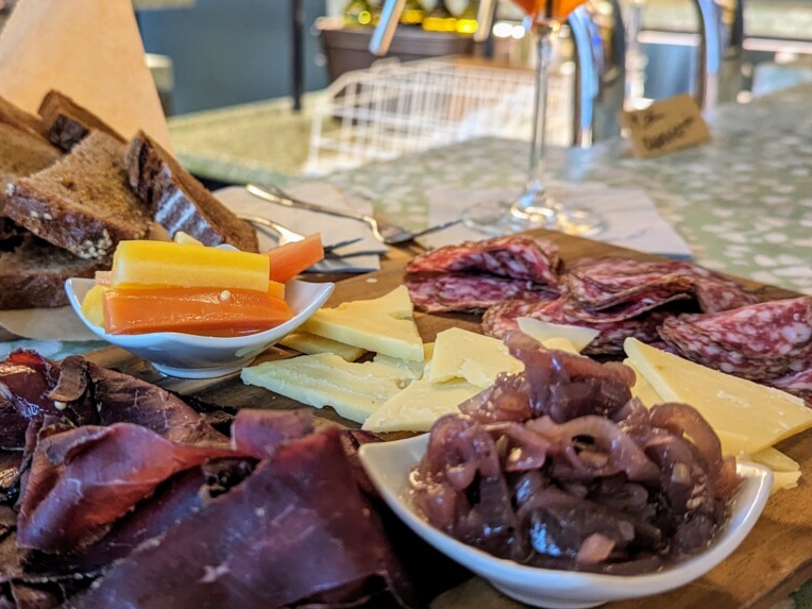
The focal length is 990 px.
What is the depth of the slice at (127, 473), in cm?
22.2
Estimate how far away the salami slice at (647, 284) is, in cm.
37.9
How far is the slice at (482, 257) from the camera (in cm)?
40.8
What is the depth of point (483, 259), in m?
0.398
